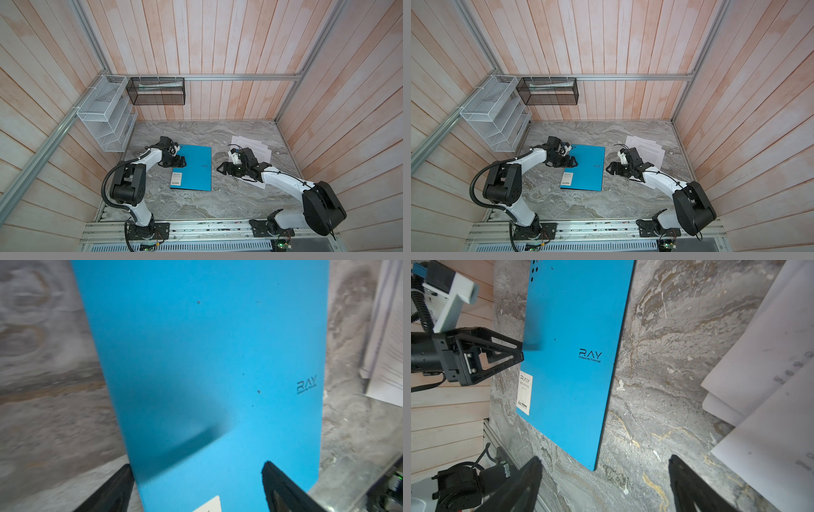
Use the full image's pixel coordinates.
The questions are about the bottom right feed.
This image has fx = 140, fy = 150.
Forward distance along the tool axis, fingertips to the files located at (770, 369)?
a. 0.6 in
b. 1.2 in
b

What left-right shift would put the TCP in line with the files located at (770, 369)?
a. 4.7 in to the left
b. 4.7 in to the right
b

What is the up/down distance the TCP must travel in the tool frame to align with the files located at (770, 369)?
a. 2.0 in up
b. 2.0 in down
a

